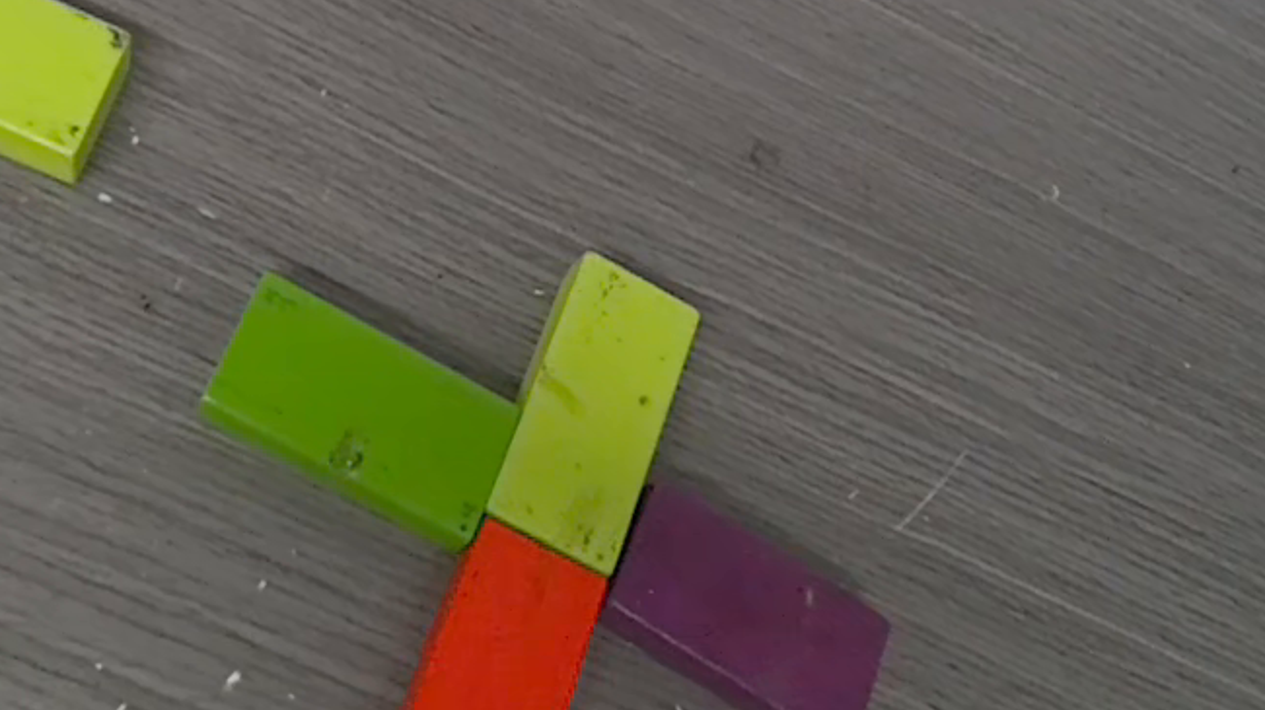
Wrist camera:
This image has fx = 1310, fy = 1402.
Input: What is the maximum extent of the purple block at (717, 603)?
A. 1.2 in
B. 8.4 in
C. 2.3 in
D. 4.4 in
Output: C
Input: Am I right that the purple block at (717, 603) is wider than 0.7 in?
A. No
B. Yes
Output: B
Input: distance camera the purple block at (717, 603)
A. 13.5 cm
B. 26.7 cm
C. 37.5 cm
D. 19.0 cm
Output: B
